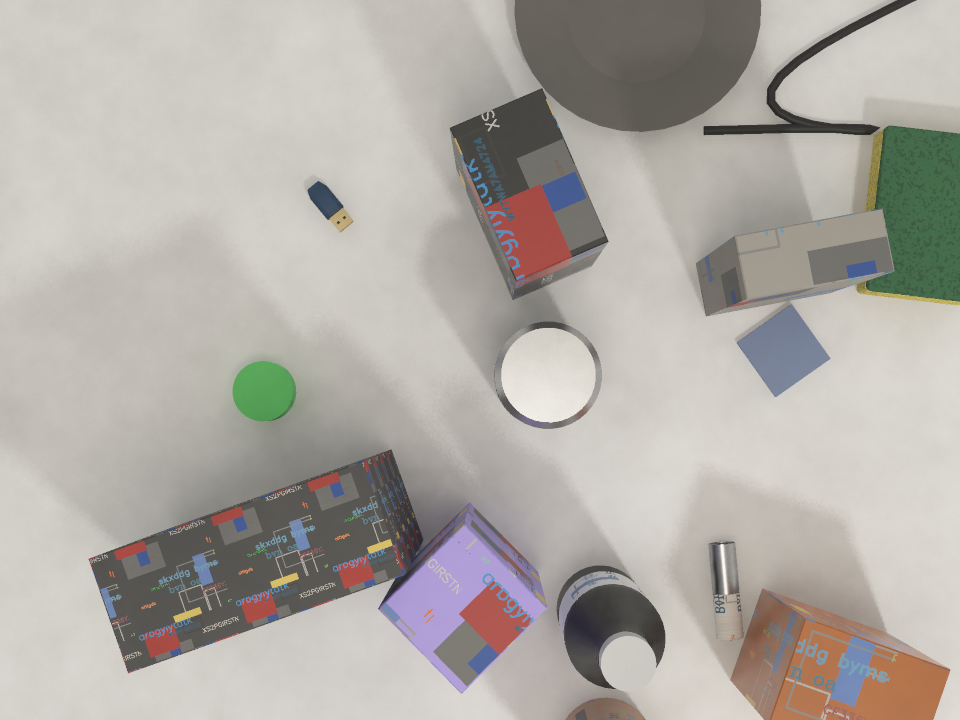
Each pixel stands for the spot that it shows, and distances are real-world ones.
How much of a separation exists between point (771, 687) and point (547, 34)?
1.508ft

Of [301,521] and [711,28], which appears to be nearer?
[301,521]

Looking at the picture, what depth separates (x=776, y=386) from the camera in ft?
3.566

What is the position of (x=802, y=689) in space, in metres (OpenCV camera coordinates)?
(0.190, 0.194, 0.935)

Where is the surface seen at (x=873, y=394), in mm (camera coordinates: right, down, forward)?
(270, 24, 1091)

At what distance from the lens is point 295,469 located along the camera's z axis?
109.3 cm

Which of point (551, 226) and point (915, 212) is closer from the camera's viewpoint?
point (551, 226)

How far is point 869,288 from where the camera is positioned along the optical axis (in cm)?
105.9

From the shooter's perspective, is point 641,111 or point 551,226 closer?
point 551,226

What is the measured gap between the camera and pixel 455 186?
3.602ft

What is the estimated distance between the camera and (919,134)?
106.1 centimetres

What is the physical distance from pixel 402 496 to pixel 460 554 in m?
0.156

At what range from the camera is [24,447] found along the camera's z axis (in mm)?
1095

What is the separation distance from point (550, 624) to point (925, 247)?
0.358 m

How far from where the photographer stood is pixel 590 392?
3.185 feet

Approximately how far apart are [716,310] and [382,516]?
0.974ft

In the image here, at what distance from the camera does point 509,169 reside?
0.932 metres
